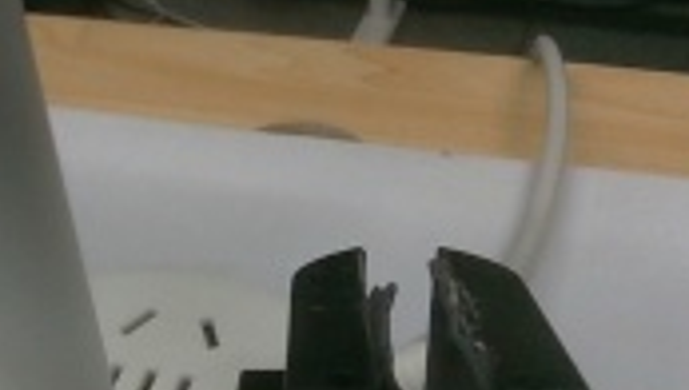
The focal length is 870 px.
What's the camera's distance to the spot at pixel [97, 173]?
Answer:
Roughly 24.8 centimetres.
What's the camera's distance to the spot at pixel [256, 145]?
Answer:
Roughly 26.0 centimetres.
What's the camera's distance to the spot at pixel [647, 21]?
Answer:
Roughly 180.2 centimetres.
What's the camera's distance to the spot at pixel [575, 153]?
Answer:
Roughly 29.8 centimetres.
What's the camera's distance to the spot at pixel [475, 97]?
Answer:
Roughly 32.5 centimetres.
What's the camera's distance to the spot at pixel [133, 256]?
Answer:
Roughly 21.9 centimetres.
